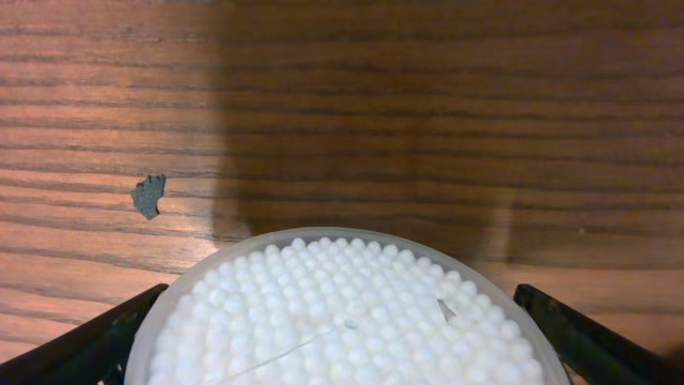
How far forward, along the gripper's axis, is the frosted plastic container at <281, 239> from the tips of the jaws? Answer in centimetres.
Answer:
about 1.4 centimetres
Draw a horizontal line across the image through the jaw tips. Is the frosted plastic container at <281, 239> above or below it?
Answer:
above
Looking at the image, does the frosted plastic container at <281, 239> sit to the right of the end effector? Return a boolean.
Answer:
false
